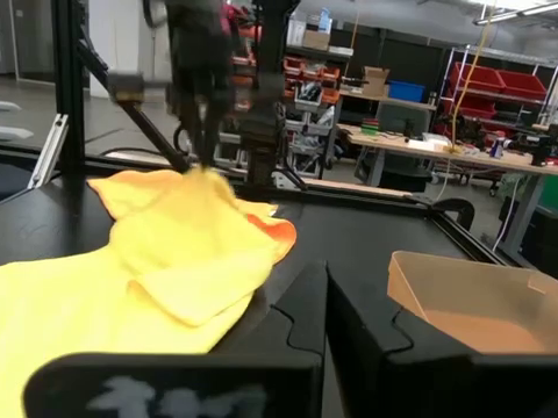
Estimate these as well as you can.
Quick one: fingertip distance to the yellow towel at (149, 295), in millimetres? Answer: 296
